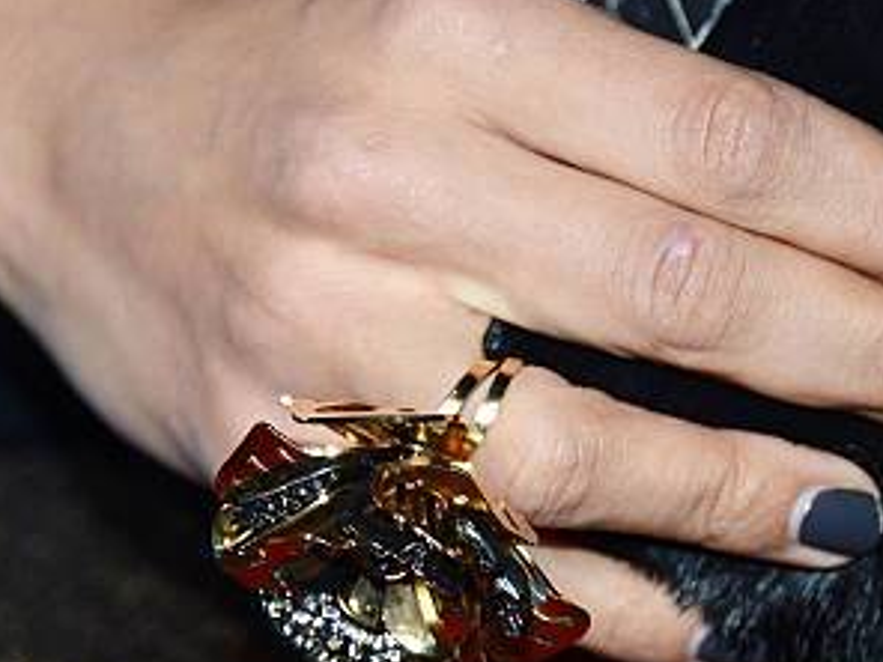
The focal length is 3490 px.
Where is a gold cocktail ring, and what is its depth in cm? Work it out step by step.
Pixel: (389, 541)
Endpoints: (228, 460), (580, 636)
Apparent span = √((580 - 228)² + (636 - 460)²) = 394 px
Actual span ≈ 4.7 cm
Distance = focal length · actual span / apparent span = 3490 · 4.7 / 394 = 41.6 cm
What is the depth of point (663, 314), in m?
0.41
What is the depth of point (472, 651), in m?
0.42
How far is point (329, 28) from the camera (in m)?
0.42
